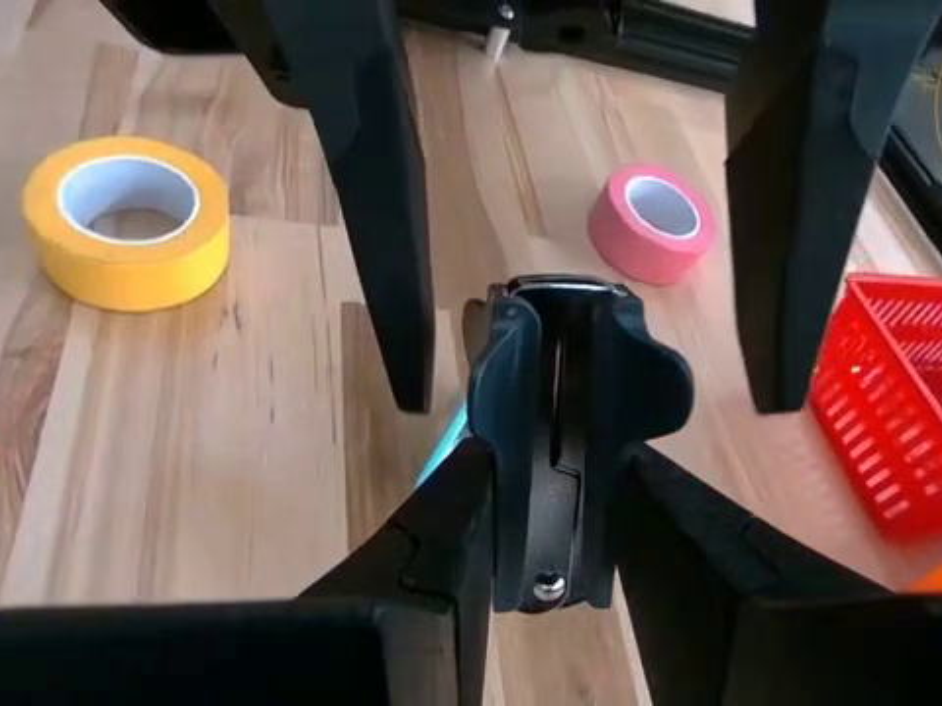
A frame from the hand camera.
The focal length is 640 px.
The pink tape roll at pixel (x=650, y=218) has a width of 2.2 inches.
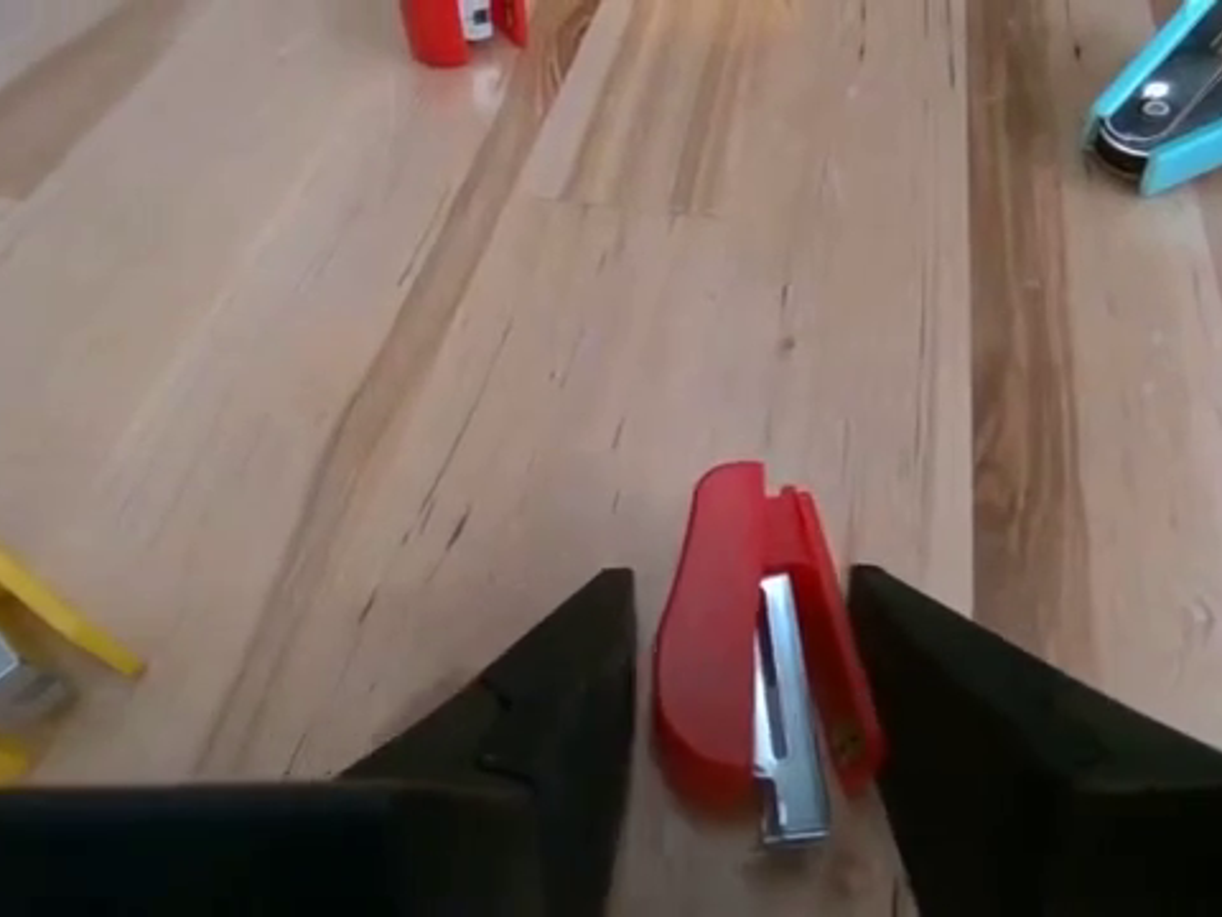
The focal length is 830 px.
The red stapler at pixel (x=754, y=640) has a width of 0.9 inches.
